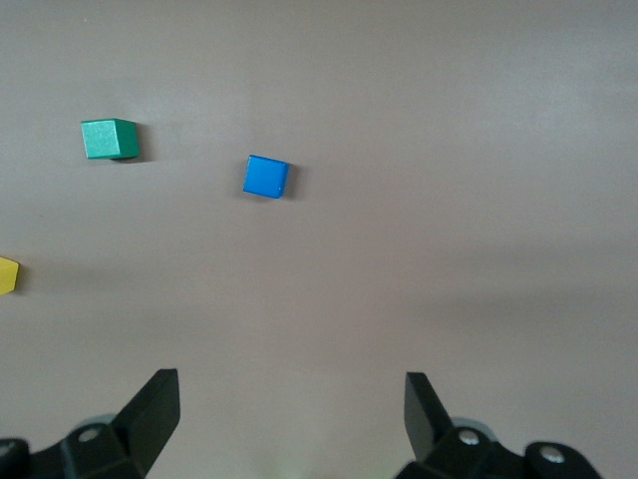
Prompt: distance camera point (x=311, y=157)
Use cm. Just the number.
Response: 55.2

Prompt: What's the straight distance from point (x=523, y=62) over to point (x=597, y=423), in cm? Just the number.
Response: 56.0

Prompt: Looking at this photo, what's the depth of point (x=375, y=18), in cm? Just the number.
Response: 51.4

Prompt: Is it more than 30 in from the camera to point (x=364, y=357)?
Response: No.

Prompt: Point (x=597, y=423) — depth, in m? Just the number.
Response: 0.604

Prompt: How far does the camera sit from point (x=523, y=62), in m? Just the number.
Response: 0.514

